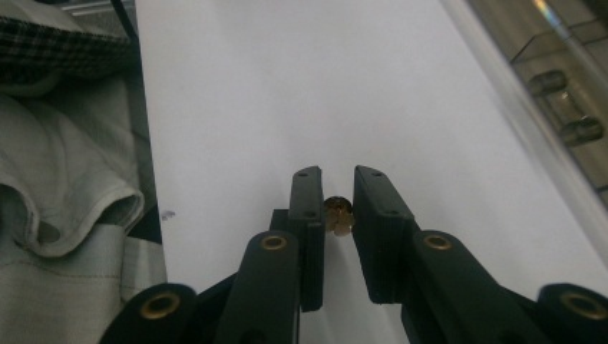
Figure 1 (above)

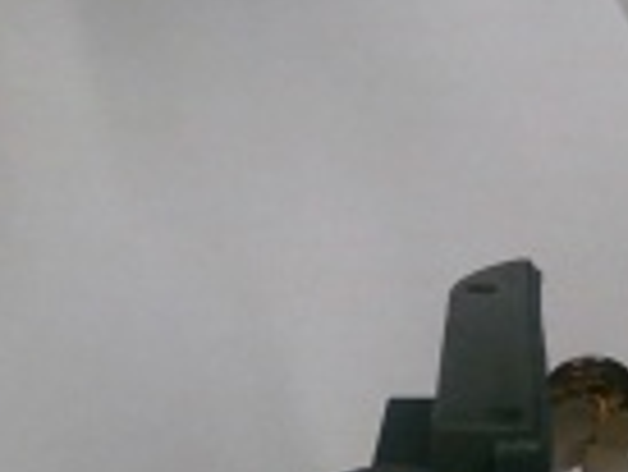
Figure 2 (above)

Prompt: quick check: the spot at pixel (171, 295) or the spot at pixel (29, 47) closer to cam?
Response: The spot at pixel (171, 295).

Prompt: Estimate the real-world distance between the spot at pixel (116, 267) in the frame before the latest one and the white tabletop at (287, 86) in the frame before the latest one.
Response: Approximately 0.12 meters.

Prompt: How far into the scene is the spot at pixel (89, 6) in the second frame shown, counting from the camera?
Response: Approximately 0.24 meters.

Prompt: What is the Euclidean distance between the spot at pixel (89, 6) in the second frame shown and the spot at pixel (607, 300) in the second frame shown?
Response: Approximately 0.13 meters.

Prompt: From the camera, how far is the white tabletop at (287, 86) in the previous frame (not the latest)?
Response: Approximately 0.15 meters.

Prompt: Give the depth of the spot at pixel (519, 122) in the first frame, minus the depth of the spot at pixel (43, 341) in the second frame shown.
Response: -0.05 meters.

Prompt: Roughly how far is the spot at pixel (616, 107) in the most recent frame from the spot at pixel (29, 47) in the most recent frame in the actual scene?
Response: Approximately 0.13 meters.

